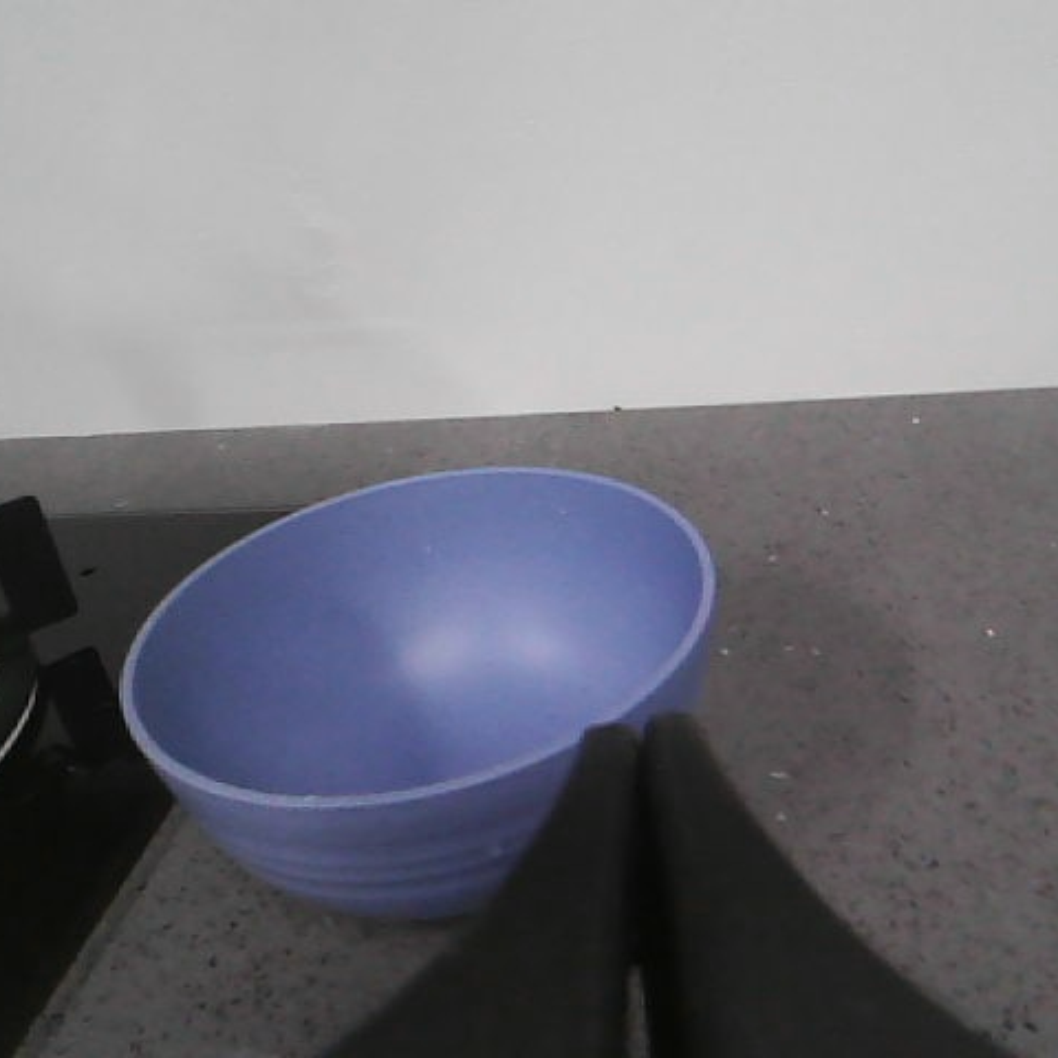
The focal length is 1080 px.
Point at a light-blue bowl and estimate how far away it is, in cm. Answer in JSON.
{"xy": [366, 693], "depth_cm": 33.2}
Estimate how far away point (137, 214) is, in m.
0.539
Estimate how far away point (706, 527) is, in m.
0.445
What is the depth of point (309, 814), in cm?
21.6
